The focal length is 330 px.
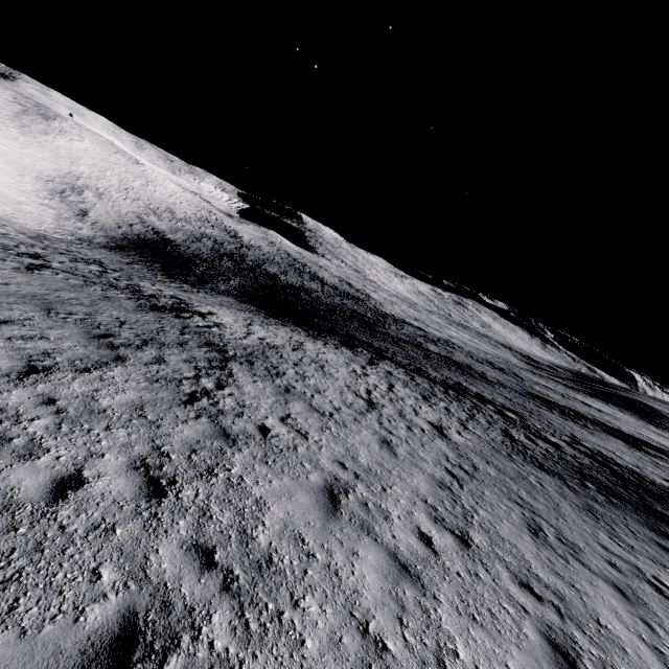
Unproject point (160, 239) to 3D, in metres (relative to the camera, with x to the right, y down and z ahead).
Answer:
(-36.71, -19.96, 70.56)

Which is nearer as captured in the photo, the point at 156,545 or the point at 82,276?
the point at 156,545

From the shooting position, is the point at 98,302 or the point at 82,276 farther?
the point at 82,276

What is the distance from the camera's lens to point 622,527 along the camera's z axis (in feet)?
35.9

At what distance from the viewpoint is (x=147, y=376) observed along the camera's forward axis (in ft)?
27.5

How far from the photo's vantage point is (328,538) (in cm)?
524

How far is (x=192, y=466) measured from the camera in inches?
222

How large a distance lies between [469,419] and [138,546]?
17.4m

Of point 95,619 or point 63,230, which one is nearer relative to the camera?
point 95,619

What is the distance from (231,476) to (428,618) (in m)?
3.59

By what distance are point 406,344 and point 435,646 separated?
1653 inches

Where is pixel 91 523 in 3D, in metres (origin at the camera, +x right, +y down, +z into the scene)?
(-2.84, 2.20, 3.91)

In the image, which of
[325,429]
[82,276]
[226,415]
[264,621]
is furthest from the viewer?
[82,276]

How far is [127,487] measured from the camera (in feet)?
15.2

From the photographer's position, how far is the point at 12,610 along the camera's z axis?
2836 millimetres

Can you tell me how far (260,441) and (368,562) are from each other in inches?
131

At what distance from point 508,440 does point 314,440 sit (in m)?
12.6

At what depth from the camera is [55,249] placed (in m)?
33.9

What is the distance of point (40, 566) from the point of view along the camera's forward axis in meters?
3.26

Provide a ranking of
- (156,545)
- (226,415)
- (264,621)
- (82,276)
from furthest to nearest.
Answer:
(82,276)
(226,415)
(156,545)
(264,621)

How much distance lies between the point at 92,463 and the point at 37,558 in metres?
1.65

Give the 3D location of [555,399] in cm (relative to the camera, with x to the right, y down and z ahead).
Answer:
(2625, 776, 3972)

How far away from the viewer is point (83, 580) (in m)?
3.28
